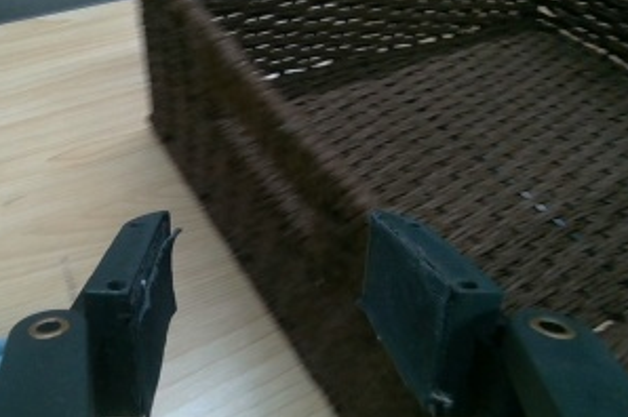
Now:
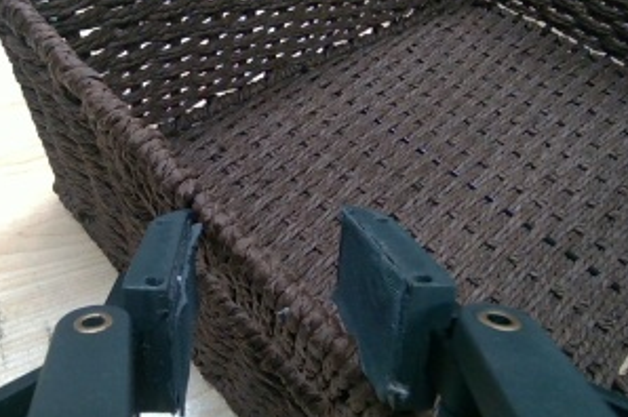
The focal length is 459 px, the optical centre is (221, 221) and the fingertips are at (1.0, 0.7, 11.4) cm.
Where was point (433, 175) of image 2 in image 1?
[460, 158]
